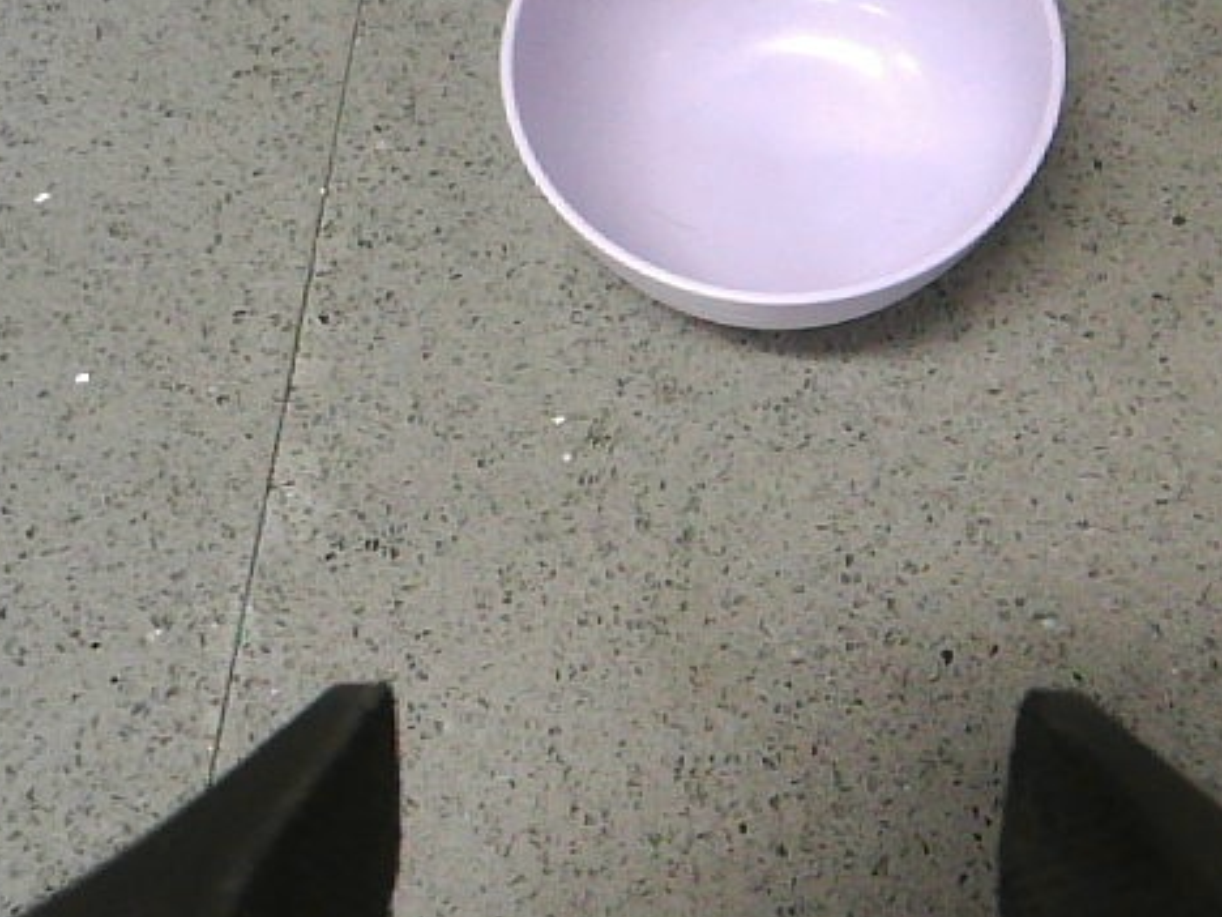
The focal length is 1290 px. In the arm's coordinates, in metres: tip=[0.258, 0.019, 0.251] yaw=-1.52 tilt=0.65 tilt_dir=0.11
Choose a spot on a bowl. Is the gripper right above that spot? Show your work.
Bowl: at (784, 82)
Going straight down, the gripper lands at: (731, 814)
Error right in the image: about 0.012 m
Error up in the image: about 0.197 m
Image right, in the arm's axes = (cos(yaw), sin(yaw)) = (cos(-1.52), sin(-1.52)) = (0.051, -0.999)
Image up, in the arm's axes = (-sin(yaw), cos(yaw)) = (0.999, 0.051)
Move = error right * image right + error up * image up = 0.012 * (0.051, -0.999) + 0.197 * (0.999, 0.051) = (0.197, -0.002) m
Goal = tip + move = (0.258, 0.019) + (0.197, -0.002) = (0.455, 0.017) m
Length of the move = sqrt(0.197^2 + (-0.002)^2) = 0.197 m
Lined up (within 0.02 m)? 0.197 >= 0.02, so no
